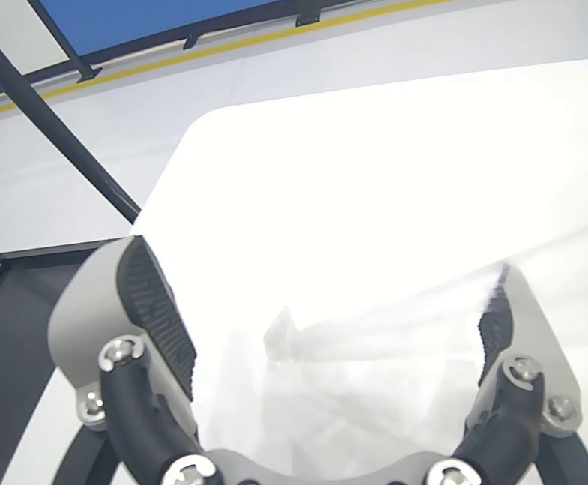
Is distance camera to the surface at (380,22) smaller than 3300 mm?
Options: Yes | No
Yes
Is distance camera to the surface at (96,171) smaller than 320 mm?
Options: Yes | No
No
Is distance camera to the surface at (204,293) smaller than 100 mm?
Options: No | Yes
No
Is distance camera to the surface at (300,240) smaller than 100 mm?
Options: No | Yes
No
Is distance camera to the surface at (509,356) smaller than 200 mm?
Options: Yes | No
Yes
